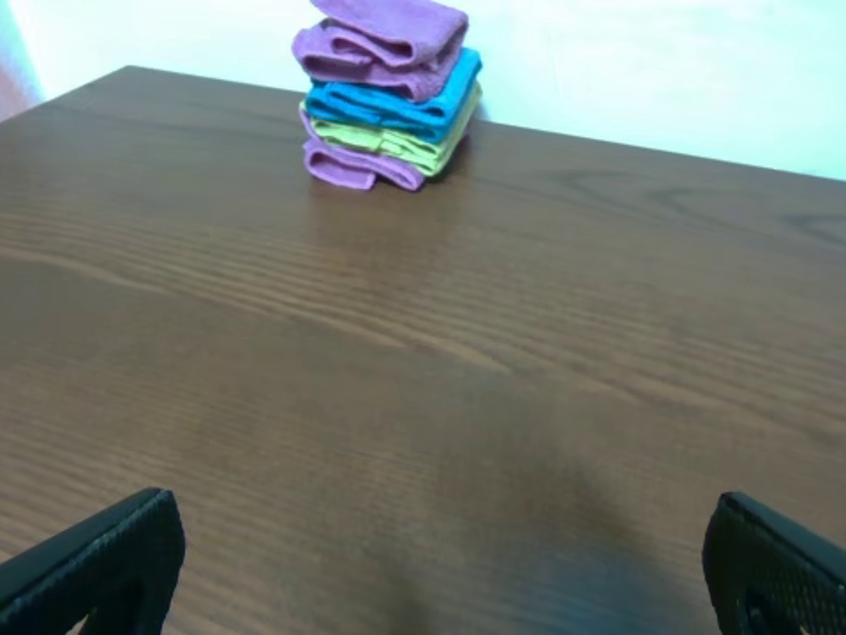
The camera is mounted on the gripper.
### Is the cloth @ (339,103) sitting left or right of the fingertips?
Left, that's it.

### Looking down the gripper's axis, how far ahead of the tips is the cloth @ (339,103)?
The cloth @ (339,103) is 404 millimeters ahead.

